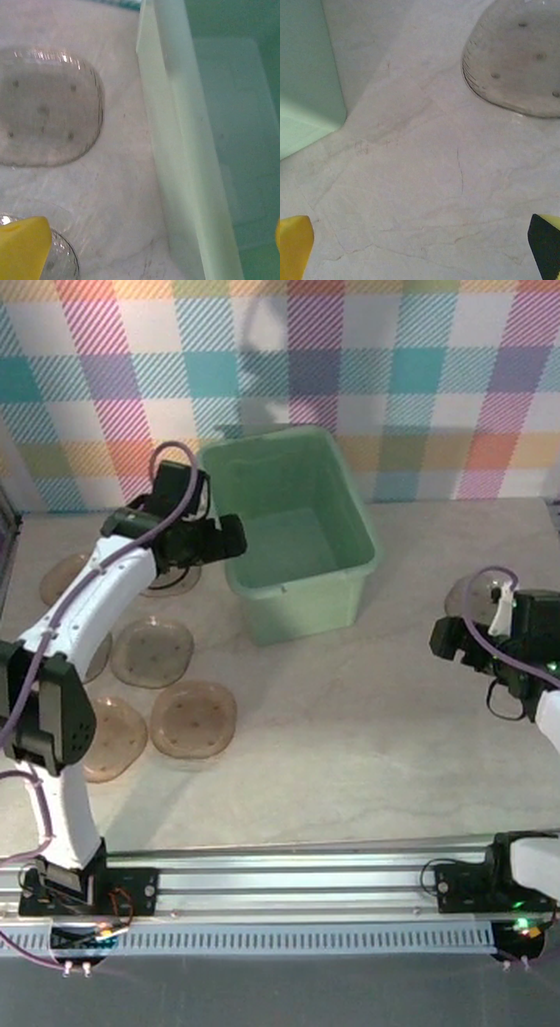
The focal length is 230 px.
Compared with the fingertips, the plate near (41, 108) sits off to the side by 14 cm left.
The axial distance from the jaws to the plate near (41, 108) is 20 cm.
